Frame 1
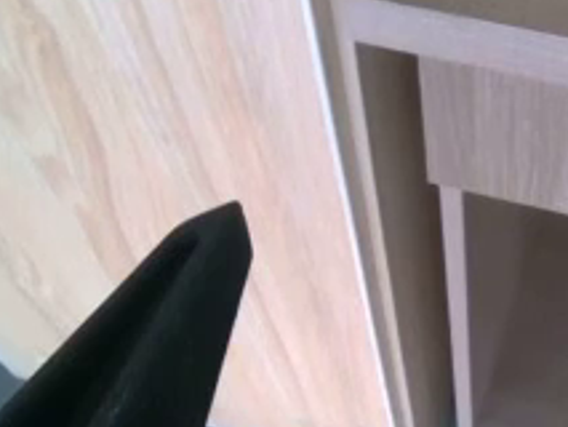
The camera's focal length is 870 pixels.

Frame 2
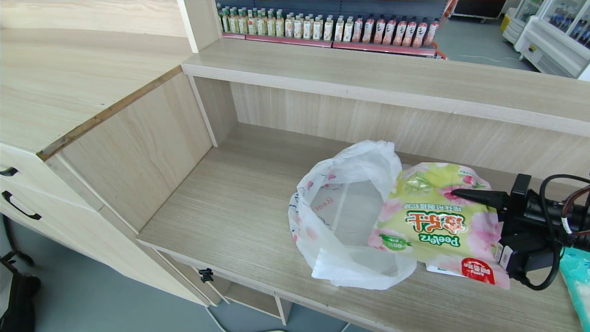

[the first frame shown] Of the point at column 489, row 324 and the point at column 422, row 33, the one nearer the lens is the point at column 422, row 33.
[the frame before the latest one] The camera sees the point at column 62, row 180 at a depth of 0.584 m.
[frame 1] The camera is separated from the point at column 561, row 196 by 0.449 m.
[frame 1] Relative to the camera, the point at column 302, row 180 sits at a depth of 0.485 m.
